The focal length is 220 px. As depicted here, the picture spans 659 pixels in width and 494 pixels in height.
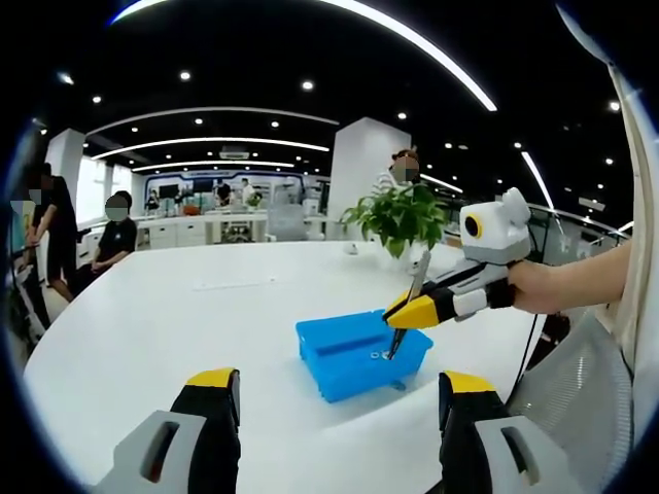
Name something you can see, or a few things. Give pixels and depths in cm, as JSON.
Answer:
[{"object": "tweezers", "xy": [420, 272], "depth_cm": 20.4}, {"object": "container", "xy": [346, 361], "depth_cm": 30.5}, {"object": "potted plant", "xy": [403, 216], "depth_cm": 68.6}]

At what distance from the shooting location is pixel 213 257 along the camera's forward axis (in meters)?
0.765

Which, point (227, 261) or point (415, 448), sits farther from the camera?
point (227, 261)

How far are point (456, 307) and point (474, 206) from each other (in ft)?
0.356

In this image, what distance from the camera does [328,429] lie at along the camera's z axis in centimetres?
18.9

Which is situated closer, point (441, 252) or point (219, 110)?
point (441, 252)

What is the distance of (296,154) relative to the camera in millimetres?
4728

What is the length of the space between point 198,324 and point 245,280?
25.0cm

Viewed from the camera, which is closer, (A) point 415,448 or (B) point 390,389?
(A) point 415,448

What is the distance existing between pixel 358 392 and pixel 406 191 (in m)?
0.710

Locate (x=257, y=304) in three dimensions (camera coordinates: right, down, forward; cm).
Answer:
(-18.8, 8.0, 45.5)

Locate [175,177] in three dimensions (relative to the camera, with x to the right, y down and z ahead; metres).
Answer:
(-4.470, -2.437, 4.178)

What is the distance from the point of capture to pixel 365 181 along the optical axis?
2926mm

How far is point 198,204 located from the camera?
4145 mm

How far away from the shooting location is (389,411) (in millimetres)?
219

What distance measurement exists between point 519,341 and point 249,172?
5.685m

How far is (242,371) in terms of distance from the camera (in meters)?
0.256

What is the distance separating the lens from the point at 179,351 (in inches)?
10.06
